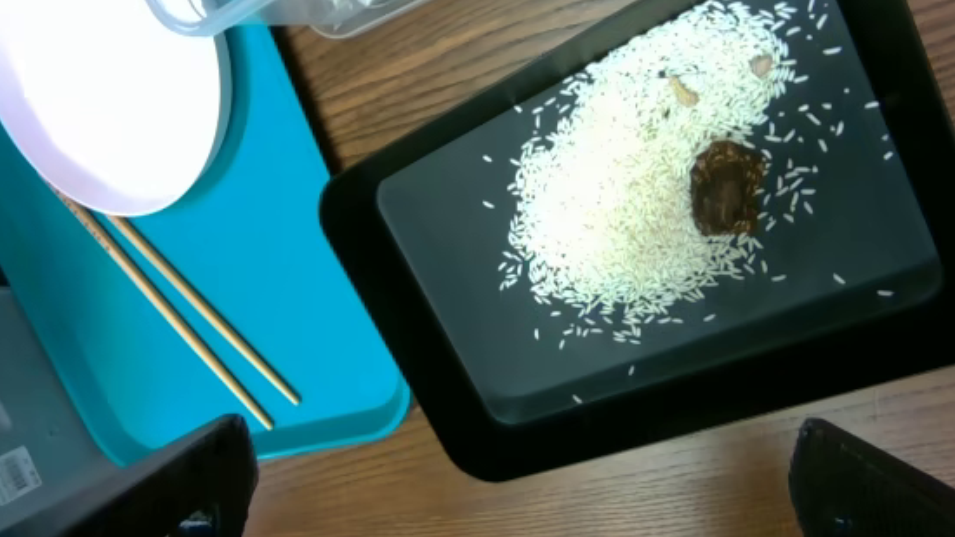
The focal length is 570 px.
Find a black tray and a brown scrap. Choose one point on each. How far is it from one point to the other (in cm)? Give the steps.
Black tray: pixel (896, 232), depth ≈ 25.1 cm
Brown scrap: pixel (726, 172), depth ≈ 25.8 cm
Gap in the image plane ≈ 7.9 cm
Depth gap = 25.8 − 25.1 = 0.7 cm
Straight-line distance = √(gap in the image plane² + depth gap²) = √(7.9² + 0.7²) = 7.9 cm
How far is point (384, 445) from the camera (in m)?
0.38
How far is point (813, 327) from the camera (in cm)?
27.3
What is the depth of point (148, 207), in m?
0.35
